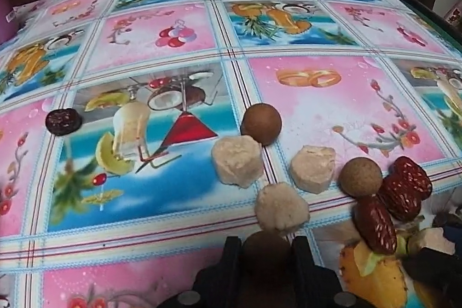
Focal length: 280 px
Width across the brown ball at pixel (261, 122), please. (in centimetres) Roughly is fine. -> 2 centimetres
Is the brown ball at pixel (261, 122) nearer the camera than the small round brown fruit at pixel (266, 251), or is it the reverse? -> the small round brown fruit
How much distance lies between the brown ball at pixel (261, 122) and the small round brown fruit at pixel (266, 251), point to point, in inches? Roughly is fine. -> 3 inches
